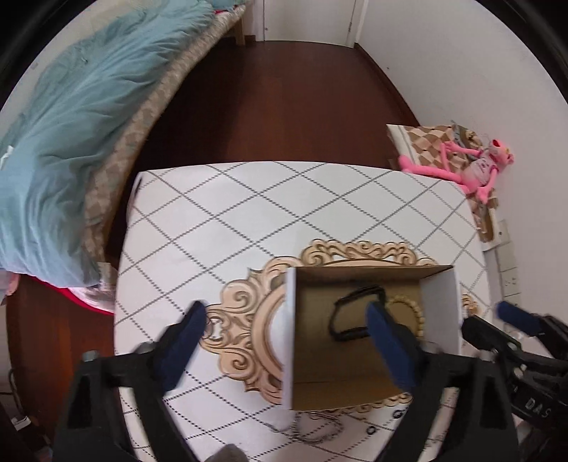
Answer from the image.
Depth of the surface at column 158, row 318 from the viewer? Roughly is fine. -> Seen from the camera, the surface at column 158, row 318 lies at a depth of 215 millimeters.
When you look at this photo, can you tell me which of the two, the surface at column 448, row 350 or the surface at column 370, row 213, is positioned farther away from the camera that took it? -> Of the surface at column 448, row 350 and the surface at column 370, row 213, the one sitting further away is the surface at column 370, row 213.
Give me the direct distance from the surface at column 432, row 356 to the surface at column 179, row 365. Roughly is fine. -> The estimated distance from the surface at column 179, row 365 to the surface at column 432, row 356 is 102 millimeters.
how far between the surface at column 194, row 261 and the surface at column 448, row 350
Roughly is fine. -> Straight-line distance, the surface at column 194, row 261 to the surface at column 448, row 350: 308 millimeters.
